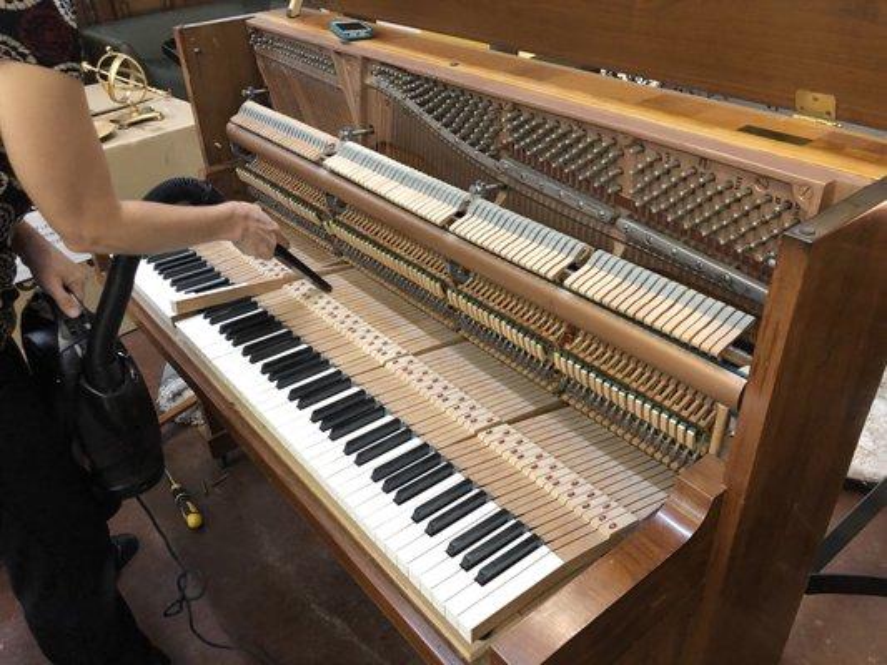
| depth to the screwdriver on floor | 2.5 meters |
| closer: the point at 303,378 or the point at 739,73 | the point at 739,73 |
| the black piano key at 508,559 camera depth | 1.4 meters |
